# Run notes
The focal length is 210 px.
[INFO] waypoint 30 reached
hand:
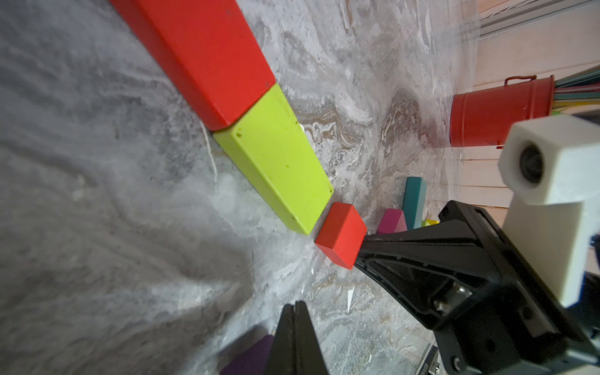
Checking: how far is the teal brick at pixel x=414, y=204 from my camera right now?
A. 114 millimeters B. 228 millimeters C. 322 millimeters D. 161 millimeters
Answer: B
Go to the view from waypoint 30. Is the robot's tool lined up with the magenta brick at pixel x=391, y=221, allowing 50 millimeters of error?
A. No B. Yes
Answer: A
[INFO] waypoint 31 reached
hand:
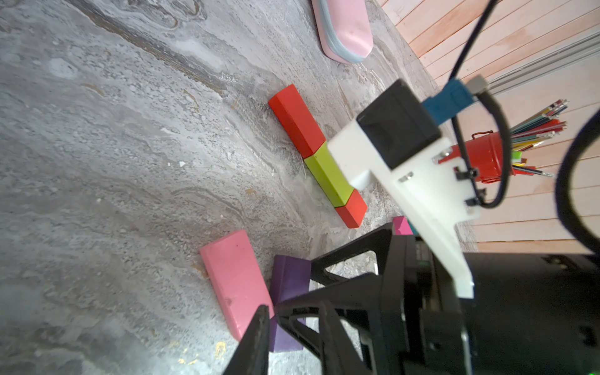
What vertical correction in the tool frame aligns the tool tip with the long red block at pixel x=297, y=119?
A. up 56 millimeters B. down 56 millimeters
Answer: A
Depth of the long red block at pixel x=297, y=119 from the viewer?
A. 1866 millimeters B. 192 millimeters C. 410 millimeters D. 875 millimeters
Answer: B
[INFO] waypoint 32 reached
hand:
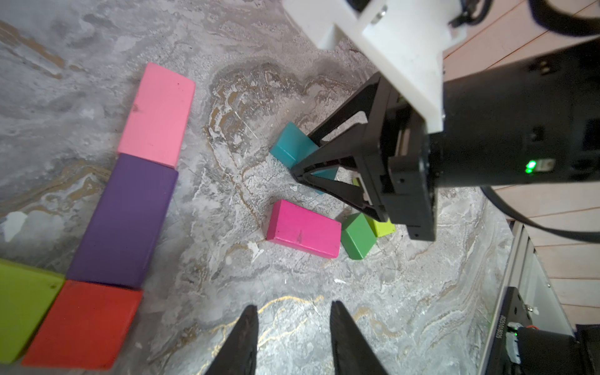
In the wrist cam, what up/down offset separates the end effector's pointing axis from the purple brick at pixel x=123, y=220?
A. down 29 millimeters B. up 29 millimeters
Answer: B
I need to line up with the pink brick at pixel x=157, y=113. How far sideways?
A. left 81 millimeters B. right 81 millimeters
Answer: A
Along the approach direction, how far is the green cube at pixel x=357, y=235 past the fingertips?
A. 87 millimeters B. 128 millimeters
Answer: A
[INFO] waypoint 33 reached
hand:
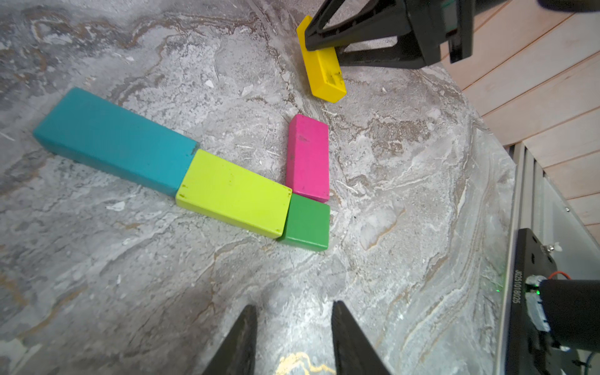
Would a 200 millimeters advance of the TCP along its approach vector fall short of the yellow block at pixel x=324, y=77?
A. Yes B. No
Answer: B
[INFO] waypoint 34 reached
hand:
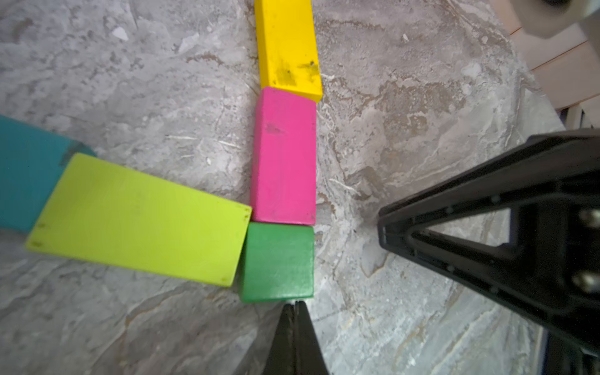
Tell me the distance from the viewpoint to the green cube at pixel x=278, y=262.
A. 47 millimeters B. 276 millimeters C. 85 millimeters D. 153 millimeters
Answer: C
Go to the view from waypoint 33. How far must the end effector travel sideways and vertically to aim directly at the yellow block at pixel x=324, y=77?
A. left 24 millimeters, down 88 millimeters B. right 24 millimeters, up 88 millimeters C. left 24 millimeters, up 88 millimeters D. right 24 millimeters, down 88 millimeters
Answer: B
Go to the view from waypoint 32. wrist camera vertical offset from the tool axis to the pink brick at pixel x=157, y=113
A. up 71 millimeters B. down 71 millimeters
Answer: A
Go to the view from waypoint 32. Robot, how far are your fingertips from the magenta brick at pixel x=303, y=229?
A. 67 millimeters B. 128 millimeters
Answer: A
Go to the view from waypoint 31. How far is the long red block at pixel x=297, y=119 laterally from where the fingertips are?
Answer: Right 3 millimeters.
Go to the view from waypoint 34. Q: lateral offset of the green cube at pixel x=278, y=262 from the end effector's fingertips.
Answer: Left 7 millimeters.
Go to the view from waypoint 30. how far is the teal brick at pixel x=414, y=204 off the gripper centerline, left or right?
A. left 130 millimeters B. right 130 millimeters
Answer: B
